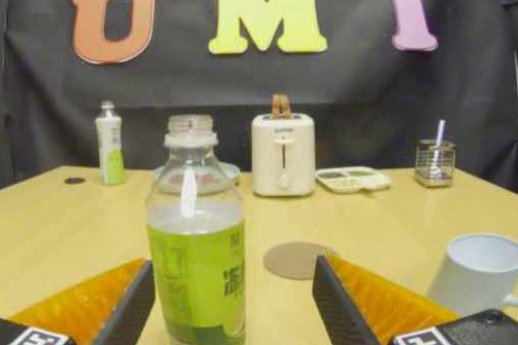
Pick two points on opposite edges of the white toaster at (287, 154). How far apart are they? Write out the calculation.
Actual size ≈ 12.1 cm
Edge pixels: (252, 154), (314, 154)
Size in the image = 314 - 252 = 62 px
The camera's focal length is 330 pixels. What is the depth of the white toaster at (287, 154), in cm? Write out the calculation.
Distance = focal length · actual size / size in the image = 330 · 12.1 / 62 = 64.4 cm
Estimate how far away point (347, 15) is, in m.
0.870
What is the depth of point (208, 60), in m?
0.913
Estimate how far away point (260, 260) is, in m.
0.356
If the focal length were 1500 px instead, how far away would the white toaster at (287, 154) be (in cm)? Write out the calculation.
Distance = focal length · actual size / size in the image = 1500 · 12.1 / 62 = 292.7 cm
